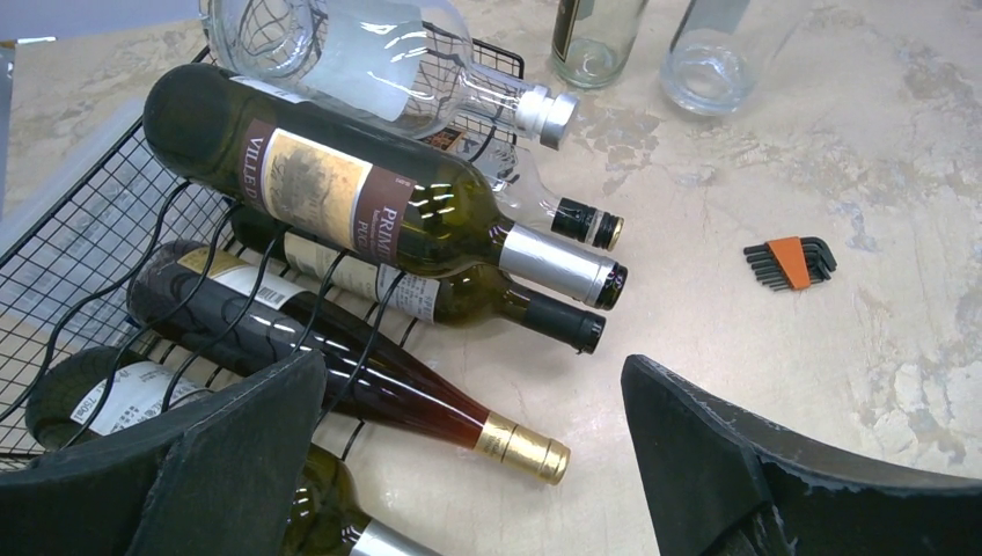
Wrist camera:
(1) If the frame stays fixed, which way must the picture move to put the rack near <131, 209> in the centre, right or left?
Solution: right
(2) Turning the image 90 degrees counterclockwise, in which half would the rack near <131, 209> land, bottom or top?
Solution: bottom
(3) If grasping right here misses the green wine bottle near <332, 529>, was the gripper too far to the right or left in the camera view?
Solution: right
